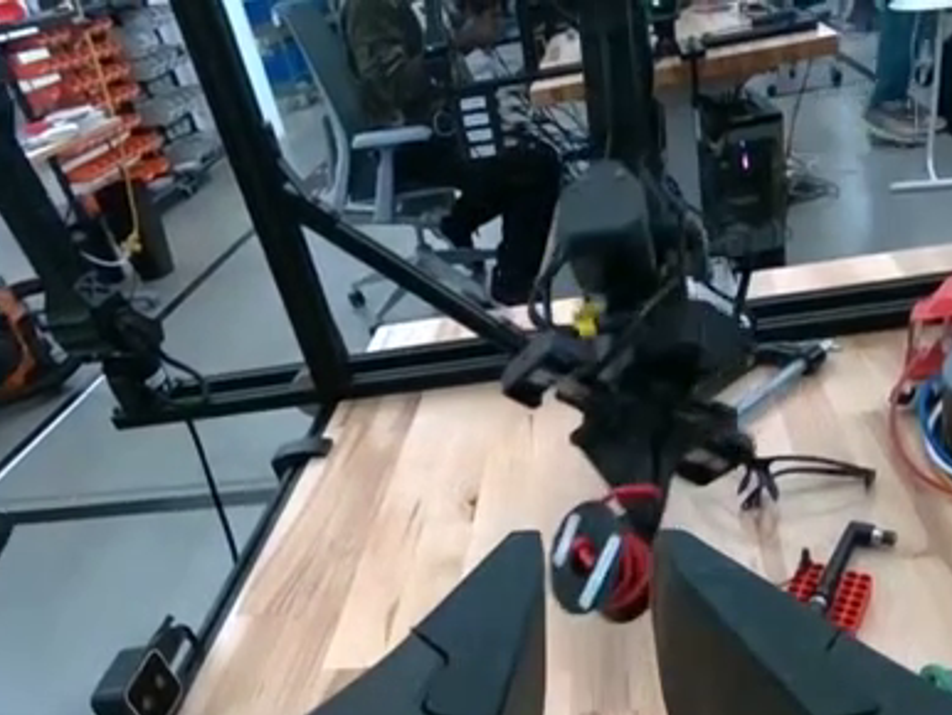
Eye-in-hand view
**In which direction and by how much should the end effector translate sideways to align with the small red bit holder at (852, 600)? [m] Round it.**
right 0.20 m

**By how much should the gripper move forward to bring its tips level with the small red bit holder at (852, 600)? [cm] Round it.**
~33 cm

